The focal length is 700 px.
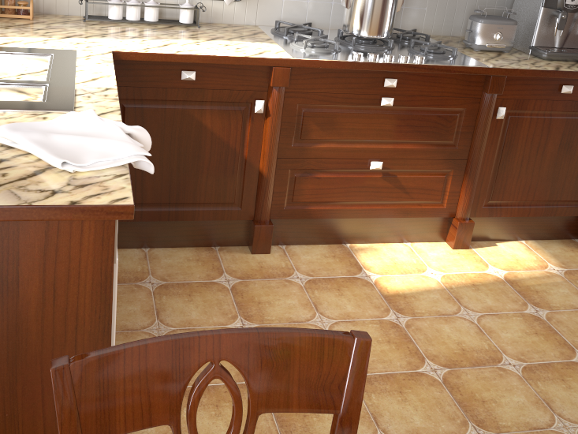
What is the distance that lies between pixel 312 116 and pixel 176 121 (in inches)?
20.9

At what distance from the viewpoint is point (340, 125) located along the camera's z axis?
2740mm

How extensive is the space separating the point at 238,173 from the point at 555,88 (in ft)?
4.49

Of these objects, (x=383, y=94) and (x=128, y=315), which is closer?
(x=128, y=315)

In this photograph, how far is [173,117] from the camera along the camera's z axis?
8.34ft

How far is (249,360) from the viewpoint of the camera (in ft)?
2.54

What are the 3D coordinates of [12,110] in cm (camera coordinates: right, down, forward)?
(-68, -26, 166)

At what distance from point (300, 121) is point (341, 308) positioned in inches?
28.4

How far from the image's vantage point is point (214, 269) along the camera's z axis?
2704mm

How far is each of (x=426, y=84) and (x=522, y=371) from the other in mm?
1106

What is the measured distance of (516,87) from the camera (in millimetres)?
2874

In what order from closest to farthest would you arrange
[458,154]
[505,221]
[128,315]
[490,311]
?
[128,315] < [490,311] < [458,154] < [505,221]

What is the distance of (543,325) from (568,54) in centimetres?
117

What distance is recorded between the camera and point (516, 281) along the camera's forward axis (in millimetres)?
2922

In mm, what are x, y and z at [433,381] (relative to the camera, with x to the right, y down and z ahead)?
(447, 506, 2275)

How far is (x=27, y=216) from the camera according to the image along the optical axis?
1246 mm

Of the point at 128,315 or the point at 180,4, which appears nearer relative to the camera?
the point at 128,315

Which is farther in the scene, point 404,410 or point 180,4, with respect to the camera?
point 180,4

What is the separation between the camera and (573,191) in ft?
10.5

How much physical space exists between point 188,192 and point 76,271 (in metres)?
1.38

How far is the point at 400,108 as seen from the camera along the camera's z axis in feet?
9.14

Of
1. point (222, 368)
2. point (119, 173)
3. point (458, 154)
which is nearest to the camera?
point (222, 368)

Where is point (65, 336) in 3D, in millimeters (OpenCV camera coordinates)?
(-441, 235, 1387)
